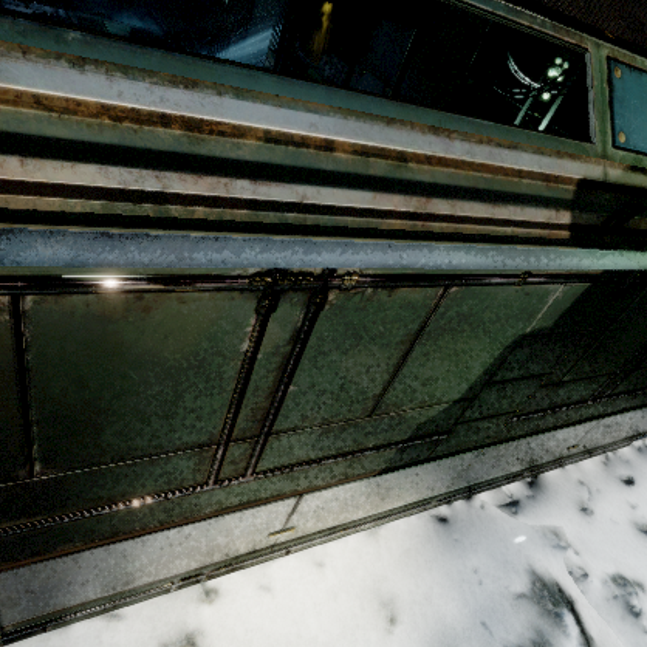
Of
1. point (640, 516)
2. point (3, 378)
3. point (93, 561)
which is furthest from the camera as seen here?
point (640, 516)

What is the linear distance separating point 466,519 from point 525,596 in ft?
2.66

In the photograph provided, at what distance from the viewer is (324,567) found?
160 inches

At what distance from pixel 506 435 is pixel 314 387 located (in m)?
2.50

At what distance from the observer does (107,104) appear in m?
1.72

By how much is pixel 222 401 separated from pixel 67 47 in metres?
1.44

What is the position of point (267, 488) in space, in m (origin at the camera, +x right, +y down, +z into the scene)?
(-0.36, 1.03, 3.01)

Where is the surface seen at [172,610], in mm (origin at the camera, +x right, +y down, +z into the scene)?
(-1090, 2068, 3420)

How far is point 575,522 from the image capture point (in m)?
5.41

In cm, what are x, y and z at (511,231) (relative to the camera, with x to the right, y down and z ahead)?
(103, -50, 281)

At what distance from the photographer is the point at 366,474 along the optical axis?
3529mm

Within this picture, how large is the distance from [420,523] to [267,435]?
9.11 ft

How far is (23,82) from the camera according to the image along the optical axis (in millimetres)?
1591

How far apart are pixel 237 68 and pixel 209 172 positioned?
446 mm

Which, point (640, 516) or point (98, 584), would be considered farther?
point (640, 516)

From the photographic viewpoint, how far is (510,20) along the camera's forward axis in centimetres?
290

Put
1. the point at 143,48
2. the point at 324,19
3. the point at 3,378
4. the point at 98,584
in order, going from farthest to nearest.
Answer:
1. the point at 324,19
2. the point at 98,584
3. the point at 143,48
4. the point at 3,378

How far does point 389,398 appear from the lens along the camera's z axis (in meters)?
2.89

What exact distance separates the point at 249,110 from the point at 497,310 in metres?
1.63

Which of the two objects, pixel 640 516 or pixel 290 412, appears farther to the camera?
pixel 640 516

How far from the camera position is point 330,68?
485 inches

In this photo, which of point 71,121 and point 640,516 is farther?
point 640,516

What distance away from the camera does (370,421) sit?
9.82 feet
